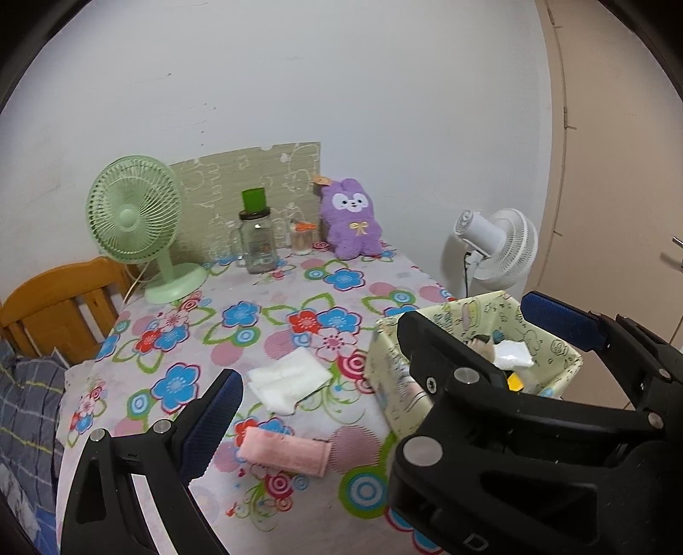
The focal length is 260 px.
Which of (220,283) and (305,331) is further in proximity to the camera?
(220,283)

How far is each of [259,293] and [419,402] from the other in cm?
39.9

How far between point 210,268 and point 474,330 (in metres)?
0.608

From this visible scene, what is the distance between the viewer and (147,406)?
262mm

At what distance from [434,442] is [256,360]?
0.340 metres

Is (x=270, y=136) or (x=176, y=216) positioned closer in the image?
(x=176, y=216)

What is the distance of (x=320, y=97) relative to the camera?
525mm

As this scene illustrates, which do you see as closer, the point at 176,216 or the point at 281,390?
the point at 281,390

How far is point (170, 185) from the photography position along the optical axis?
1.185ft

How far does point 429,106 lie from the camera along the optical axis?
60.9cm

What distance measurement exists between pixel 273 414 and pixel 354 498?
134 millimetres

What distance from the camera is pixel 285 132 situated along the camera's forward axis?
0.552 m

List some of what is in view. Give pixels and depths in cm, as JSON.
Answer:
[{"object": "purple plush bunny", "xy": [351, 220], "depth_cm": 60.1}, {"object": "pink cloth", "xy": [283, 452], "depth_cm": 22.5}, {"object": "green desk fan", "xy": [136, 226], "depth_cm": 34.7}, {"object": "pale yellow fabric box", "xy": [550, 346], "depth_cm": 22.9}, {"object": "small jar", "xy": [302, 238], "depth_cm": 62.9}, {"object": "folded white cloth", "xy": [288, 379], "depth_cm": 28.8}]

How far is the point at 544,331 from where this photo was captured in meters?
0.238

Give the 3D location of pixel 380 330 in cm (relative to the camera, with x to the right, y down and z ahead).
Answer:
(3.4, 3.1, 24.8)

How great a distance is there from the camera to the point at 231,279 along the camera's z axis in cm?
55.8

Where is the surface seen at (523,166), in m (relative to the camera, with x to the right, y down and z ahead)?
(0.755, -0.557, 0.813)

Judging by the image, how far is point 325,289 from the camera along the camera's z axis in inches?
20.02
